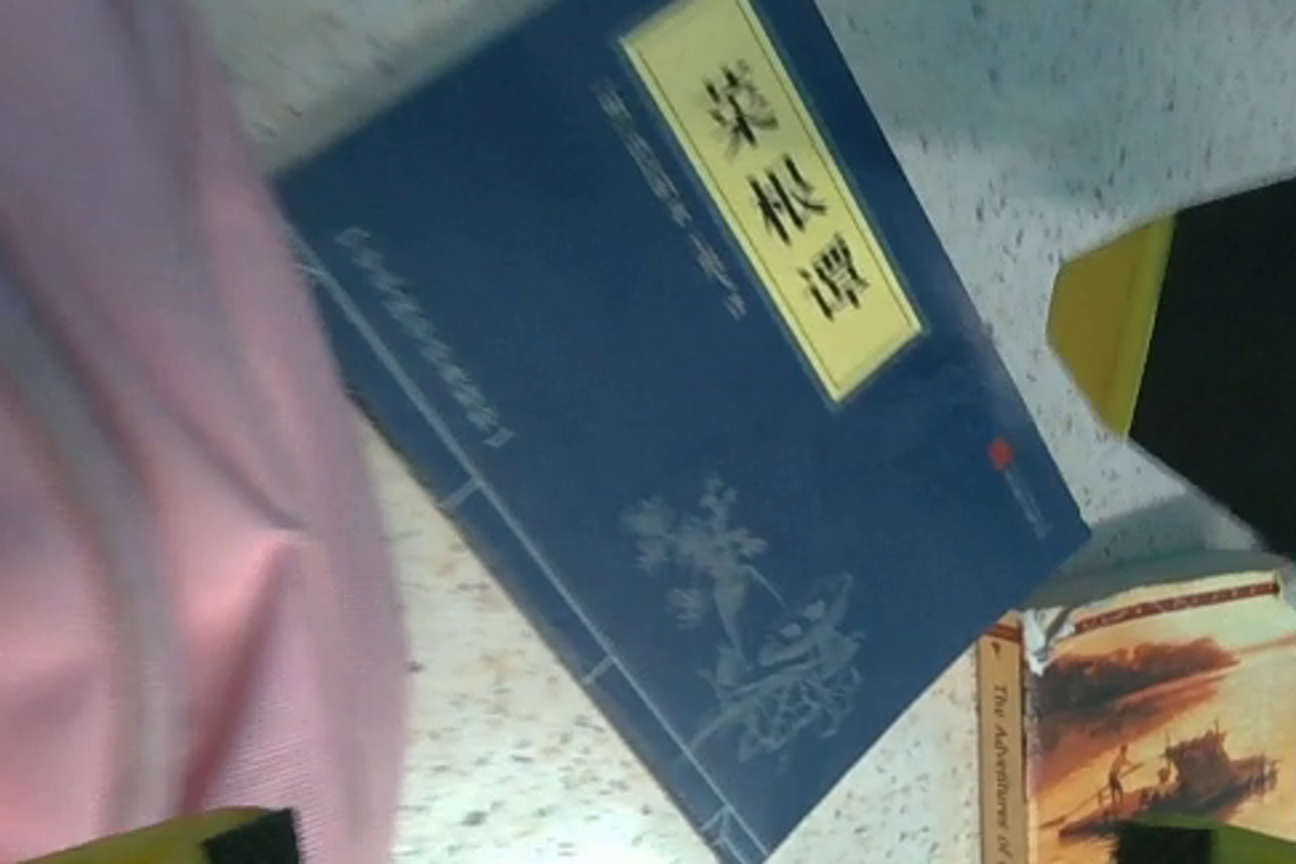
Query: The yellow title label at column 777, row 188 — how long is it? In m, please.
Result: That's around 0.093 meters.
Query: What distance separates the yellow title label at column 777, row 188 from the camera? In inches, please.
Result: I'd say 9.0 inches.
